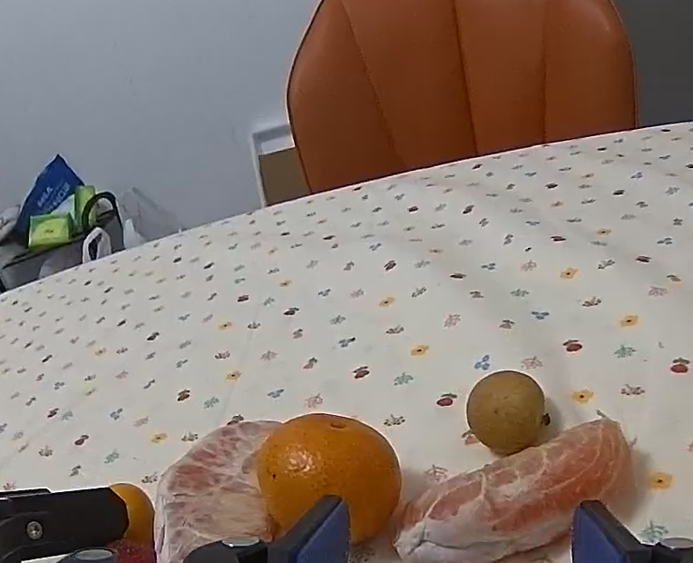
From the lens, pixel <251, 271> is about 0.425 m away.
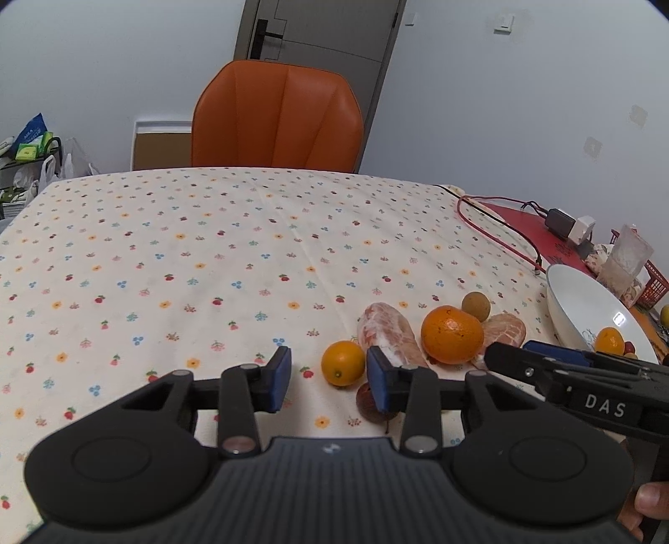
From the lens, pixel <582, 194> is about 0.684 m away.
